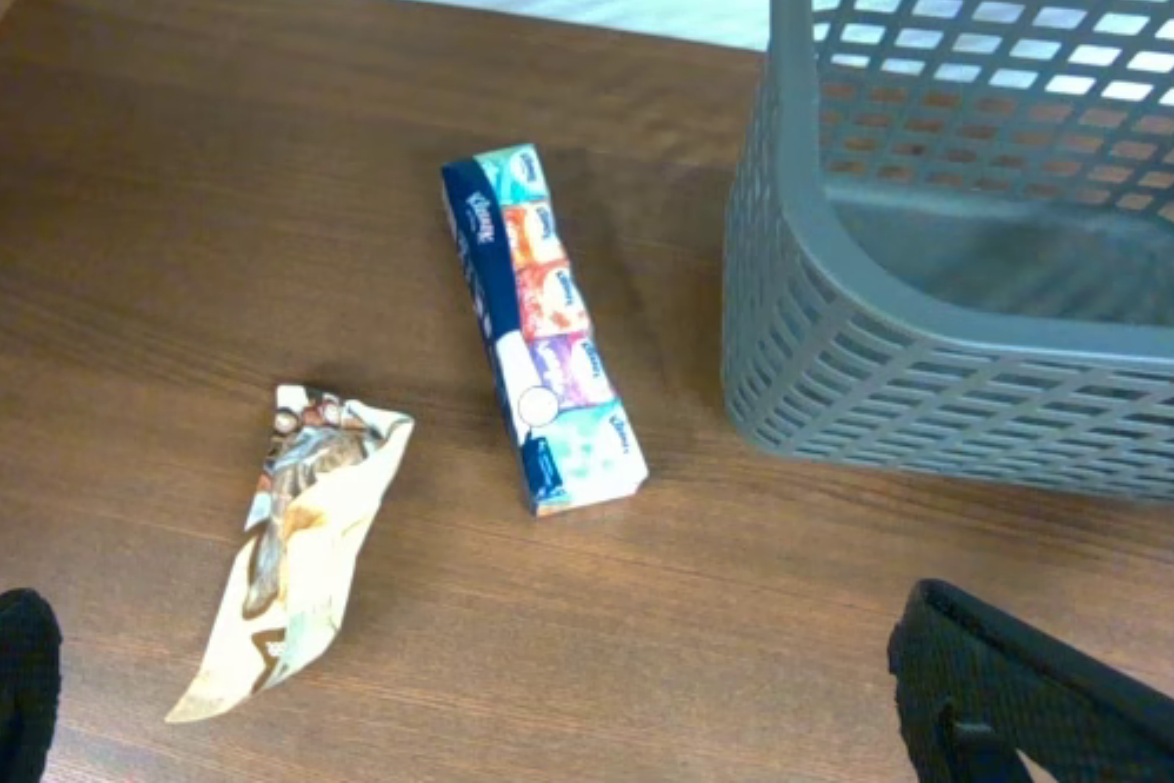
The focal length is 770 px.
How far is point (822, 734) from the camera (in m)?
0.463
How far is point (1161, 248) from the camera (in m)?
0.576
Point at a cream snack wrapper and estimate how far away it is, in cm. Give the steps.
Location: (335, 440)
Endpoints: (247, 697), (347, 401)
Size in pixels = sqrt((347 - 247)^2 + (697 - 401)^2) = 312 px
Real size ≈ 18.2 cm
Depth = focal length * real size / size in pixels = 770 * 18.2 / 312 = 44.9 cm
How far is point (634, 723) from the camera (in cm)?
46.4
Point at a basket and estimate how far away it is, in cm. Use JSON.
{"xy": [994, 257], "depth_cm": 57.7}
